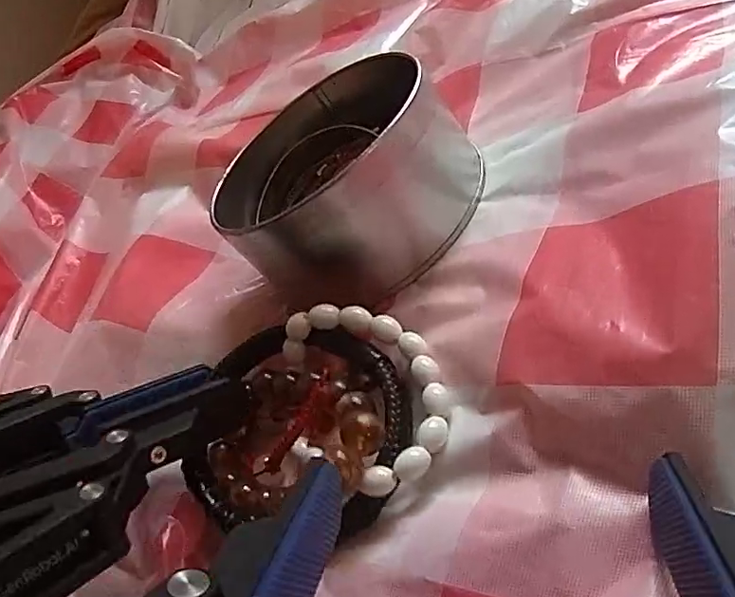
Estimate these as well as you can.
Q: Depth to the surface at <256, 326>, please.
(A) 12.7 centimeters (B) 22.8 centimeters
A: (B) 22.8 centimeters
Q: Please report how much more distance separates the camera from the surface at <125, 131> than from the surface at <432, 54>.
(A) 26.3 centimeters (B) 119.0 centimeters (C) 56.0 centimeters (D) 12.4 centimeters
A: (A) 26.3 centimeters
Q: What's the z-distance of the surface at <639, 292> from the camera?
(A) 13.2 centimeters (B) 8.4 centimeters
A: (A) 13.2 centimeters
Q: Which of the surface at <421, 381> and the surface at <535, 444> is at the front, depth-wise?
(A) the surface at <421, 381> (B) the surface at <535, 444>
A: (B) the surface at <535, 444>
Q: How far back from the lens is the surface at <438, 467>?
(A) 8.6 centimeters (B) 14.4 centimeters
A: (B) 14.4 centimeters
